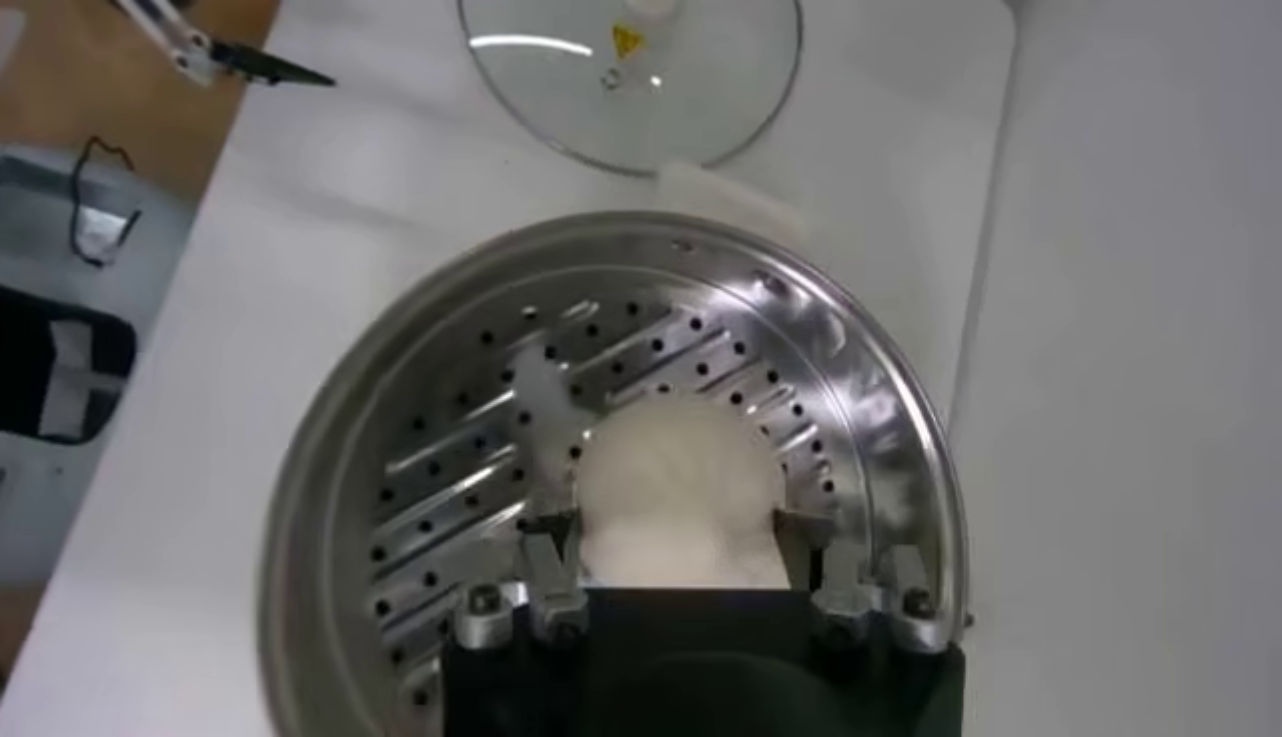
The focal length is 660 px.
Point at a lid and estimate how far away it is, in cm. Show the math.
Pixel: (648, 83)
Edge pixels: (491, 87), (790, 87)
Span in pixels = 790 - 491 = 299 px
True span: about 25.1 cm
Depth = focal length * true span / span in pixels = 660 * 25.1 / 299 = 55.4 cm
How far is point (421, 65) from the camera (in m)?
0.495
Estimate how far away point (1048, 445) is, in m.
0.466
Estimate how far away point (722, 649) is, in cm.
14.6
